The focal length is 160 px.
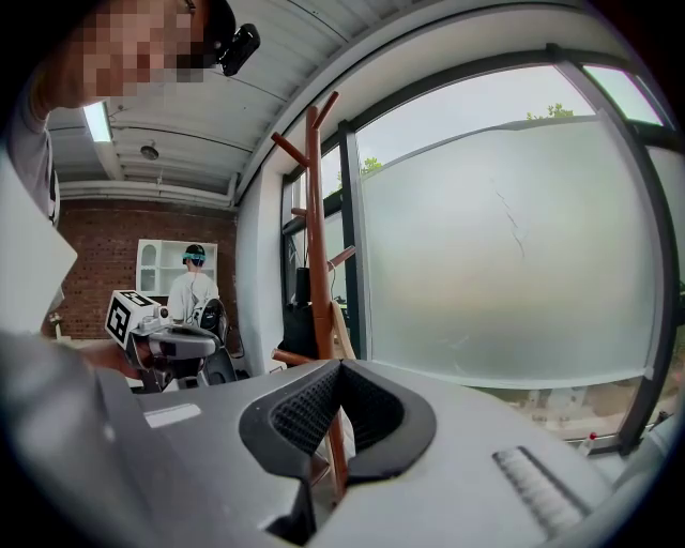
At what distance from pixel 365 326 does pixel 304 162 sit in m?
0.884

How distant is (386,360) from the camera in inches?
36.46

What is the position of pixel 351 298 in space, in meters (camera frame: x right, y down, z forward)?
(0.047, 0.123, 0.958)

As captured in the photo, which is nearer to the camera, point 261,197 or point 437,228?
point 437,228

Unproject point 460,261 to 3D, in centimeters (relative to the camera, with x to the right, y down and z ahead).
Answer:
(53.9, -7.4, 65.1)

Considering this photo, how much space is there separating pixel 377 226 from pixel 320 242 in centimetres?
77.4

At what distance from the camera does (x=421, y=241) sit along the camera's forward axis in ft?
2.568

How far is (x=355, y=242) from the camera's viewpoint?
0.948 m

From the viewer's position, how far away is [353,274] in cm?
94.9

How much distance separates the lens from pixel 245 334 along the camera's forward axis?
179.5cm

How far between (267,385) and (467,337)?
85.8 centimetres

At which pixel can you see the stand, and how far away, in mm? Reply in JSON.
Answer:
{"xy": [315, 214], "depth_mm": 282}

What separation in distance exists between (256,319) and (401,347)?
132.9 cm

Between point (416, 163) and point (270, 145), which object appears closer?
point (416, 163)

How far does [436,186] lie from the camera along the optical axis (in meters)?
0.705

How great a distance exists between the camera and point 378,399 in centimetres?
6.6

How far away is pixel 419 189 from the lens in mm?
771
